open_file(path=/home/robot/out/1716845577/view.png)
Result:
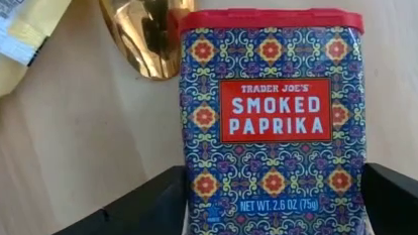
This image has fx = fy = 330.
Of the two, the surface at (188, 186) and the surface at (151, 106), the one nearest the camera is the surface at (188, 186).
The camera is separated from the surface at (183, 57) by 102 millimetres.
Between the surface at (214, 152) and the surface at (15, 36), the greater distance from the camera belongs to the surface at (15, 36).
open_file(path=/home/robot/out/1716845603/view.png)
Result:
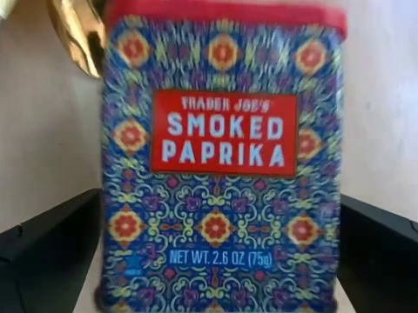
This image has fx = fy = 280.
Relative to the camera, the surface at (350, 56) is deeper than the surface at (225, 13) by 59 millimetres.
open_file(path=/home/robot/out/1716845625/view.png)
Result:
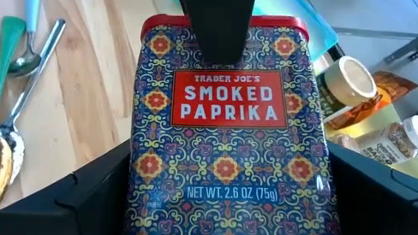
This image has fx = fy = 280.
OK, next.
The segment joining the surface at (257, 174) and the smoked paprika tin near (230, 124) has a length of 16 millimetres.
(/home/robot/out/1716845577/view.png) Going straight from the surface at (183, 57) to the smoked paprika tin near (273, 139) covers 37 millimetres.
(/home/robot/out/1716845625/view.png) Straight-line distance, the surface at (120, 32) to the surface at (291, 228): 326 millimetres.
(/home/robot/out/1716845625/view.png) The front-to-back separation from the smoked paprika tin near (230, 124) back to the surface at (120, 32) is 257 millimetres.
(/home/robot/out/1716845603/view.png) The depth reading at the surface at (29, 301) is 61 millimetres.
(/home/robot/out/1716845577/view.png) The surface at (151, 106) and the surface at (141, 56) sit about 21 millimetres from each other.
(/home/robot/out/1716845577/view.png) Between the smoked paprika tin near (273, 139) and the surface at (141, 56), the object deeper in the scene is the surface at (141, 56).
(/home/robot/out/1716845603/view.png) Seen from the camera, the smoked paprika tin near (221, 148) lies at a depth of 70 millimetres.
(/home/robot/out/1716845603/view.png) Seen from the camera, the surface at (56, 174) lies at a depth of 110 millimetres.
